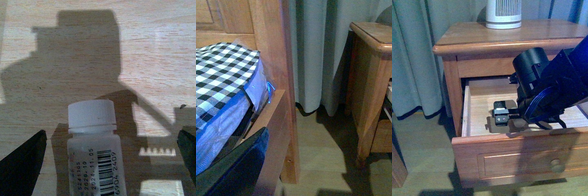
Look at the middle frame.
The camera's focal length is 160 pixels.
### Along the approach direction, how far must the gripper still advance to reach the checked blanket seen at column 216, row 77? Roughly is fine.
15 cm

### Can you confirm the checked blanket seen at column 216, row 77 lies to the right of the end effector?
no

